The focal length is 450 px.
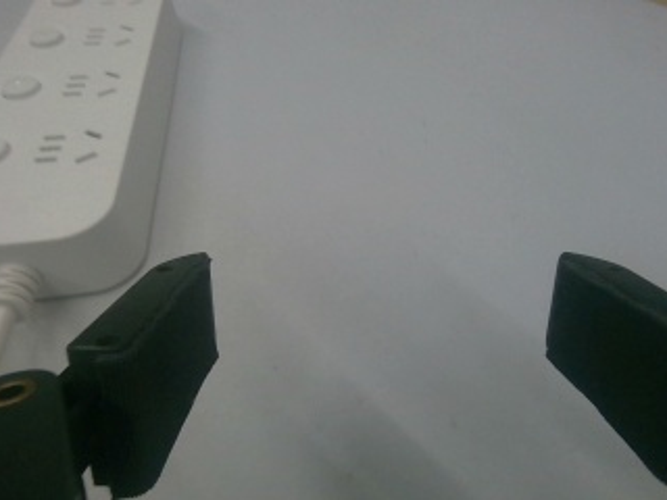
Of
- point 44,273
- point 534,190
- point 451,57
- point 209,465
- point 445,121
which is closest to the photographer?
point 209,465

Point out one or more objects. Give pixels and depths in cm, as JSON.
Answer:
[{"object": "power strip", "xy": [51, 146], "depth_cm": 16.9}]

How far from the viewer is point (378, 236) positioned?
18.9 cm

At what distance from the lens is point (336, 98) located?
24.9cm

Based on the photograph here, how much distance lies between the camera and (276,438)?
0.451 ft

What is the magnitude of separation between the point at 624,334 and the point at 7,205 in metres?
0.177

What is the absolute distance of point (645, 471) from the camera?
13.5 centimetres

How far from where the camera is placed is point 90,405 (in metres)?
0.062

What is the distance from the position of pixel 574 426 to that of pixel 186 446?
120 millimetres

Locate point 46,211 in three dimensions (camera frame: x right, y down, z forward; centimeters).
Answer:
(-9.5, -1.3, 14.9)

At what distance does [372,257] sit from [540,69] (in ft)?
0.598

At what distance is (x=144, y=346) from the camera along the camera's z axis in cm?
6.7

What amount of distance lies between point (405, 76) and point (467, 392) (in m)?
0.189

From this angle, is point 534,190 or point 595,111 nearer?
point 534,190

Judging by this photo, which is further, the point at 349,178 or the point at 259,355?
the point at 349,178

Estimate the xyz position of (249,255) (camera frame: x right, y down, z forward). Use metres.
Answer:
(-0.034, 0.002, 0.180)

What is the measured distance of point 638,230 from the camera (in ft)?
0.642

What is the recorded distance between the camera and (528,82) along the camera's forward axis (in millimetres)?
265
